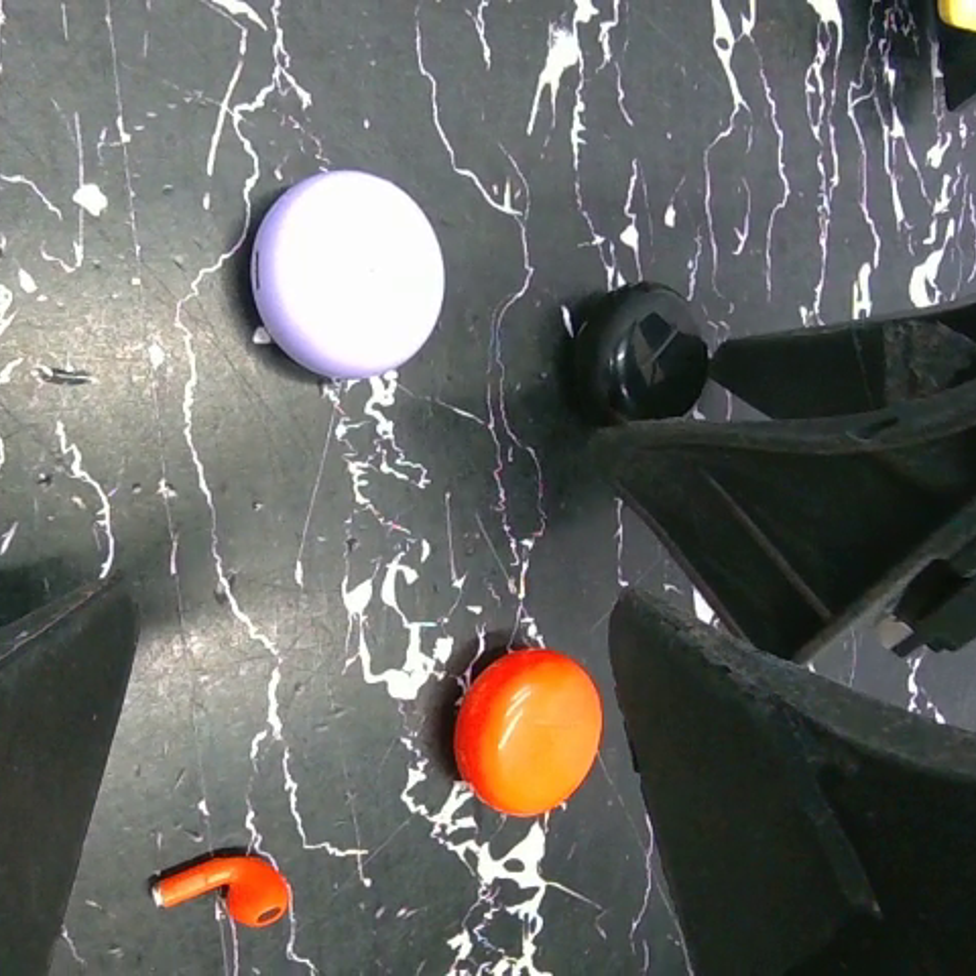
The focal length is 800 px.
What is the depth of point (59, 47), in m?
0.168
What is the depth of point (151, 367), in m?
0.184
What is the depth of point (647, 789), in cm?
12.7
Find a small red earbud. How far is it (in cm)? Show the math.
Location: (255, 885)
Endpoints: (169, 874), (290, 899)
Apparent span = sqrt((290 - 169)^2 + (899 - 874)^2) = 124 px
Real span: about 3.1 cm
Distance from the camera = focal length * real span / apparent span = 800 * 3.1 / 124 = 20.0 cm
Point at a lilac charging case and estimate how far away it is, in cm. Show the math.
Location: (348, 275)
Endpoints: (348, 171), (348, 377)
Apparent span = 377 - 171 = 206 px
Real span: about 4.8 cm
Distance from the camera = focal length * real span / apparent span = 800 * 4.8 / 206 = 18.6 cm
